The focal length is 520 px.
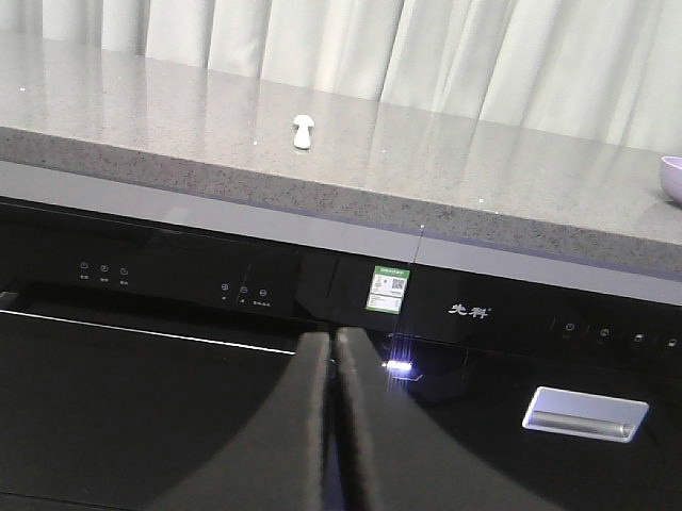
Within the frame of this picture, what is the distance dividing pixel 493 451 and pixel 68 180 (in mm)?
683

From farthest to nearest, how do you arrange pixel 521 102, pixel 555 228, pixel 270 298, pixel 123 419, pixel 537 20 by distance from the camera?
pixel 521 102, pixel 537 20, pixel 123 419, pixel 270 298, pixel 555 228

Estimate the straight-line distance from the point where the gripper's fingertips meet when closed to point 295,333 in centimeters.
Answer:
59.5

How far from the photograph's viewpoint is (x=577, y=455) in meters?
0.78

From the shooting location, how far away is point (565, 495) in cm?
81.8

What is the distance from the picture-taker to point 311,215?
0.62m

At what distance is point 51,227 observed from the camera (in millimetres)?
640

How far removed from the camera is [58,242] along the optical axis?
64.8 cm

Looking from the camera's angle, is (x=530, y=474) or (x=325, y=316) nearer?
(x=325, y=316)

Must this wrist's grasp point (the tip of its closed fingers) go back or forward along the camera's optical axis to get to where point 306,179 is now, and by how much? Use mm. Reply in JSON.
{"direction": "forward", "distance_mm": 488}

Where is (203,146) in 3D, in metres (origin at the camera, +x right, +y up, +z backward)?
(-0.152, 0.107, -0.650)

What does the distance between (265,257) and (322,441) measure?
586mm

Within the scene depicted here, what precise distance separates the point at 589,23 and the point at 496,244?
769 millimetres

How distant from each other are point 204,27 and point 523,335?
2.943 ft

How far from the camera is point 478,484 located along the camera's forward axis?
64 mm

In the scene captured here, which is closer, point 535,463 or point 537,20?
point 535,463

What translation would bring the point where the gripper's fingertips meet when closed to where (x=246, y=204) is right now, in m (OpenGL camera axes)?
(-0.095, 0.064, -0.502)

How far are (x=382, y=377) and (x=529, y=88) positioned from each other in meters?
1.20

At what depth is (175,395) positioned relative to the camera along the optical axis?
0.74 meters

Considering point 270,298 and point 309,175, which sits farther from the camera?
point 270,298

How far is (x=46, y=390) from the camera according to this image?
0.73 m

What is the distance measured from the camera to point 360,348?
0.11 meters

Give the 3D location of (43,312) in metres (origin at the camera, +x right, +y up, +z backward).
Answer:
(-0.354, -0.098, -0.667)

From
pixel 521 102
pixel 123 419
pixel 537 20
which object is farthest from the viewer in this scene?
pixel 521 102

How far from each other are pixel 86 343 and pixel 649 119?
122.4cm

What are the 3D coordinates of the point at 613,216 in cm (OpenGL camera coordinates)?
(36.1, 2.2, -67.5)

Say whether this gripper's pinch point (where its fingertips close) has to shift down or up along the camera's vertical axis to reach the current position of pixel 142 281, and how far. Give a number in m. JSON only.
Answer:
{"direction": "down", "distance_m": 0.030}
